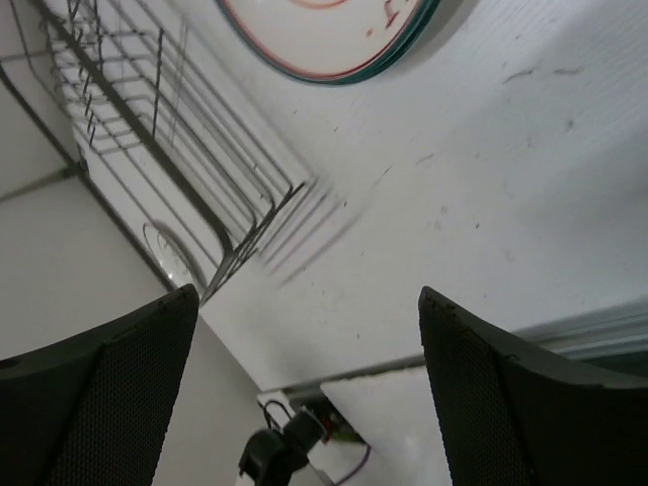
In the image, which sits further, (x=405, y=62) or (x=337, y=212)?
(x=337, y=212)

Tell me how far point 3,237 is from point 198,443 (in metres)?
0.651

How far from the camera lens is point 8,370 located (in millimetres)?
69

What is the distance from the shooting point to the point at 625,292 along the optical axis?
22.5 centimetres

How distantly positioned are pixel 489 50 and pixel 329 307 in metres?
0.334

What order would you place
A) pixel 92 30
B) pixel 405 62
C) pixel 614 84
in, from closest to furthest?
pixel 614 84, pixel 405 62, pixel 92 30

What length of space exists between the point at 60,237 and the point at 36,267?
8.7 cm

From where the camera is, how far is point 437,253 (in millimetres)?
309

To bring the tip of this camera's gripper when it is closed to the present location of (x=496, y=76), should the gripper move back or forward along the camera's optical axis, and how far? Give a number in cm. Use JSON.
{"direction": "forward", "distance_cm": 6.0}

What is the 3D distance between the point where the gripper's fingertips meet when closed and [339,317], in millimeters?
333

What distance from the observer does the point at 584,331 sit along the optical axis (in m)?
0.257

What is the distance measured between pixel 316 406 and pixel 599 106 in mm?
633

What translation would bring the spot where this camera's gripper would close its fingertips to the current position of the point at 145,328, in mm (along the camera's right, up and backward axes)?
(-41, -4, 45)

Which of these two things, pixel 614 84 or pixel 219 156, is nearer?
pixel 614 84

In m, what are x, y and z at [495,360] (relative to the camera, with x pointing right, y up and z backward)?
(0.035, -0.023, -0.082)

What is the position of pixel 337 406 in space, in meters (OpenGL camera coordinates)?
(0.021, -0.252, -0.633)

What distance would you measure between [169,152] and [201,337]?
0.590 meters

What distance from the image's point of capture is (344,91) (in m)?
0.286

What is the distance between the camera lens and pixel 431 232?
302 millimetres

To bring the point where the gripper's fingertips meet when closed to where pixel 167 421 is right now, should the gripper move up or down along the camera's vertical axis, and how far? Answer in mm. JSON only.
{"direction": "down", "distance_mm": 36}

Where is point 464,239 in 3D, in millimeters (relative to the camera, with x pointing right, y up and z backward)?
(101, 7, -284)

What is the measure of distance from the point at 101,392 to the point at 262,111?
1.045 feet

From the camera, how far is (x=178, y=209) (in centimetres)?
64.9

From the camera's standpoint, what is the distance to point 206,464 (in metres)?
0.907

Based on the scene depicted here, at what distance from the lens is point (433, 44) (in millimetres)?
223

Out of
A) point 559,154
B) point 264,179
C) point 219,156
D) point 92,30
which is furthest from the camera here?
point 92,30

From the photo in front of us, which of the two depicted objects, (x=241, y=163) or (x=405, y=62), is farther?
(x=241, y=163)
